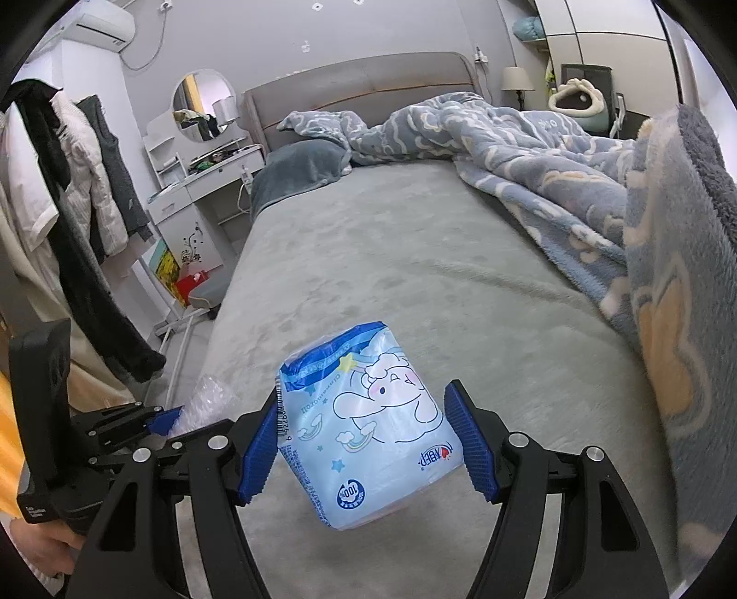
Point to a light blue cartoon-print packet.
(368, 424)
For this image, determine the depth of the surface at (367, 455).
approx. 8.6 cm
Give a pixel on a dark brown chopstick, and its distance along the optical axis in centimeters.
I can't answer that: there isn't a dark brown chopstick in the photo.
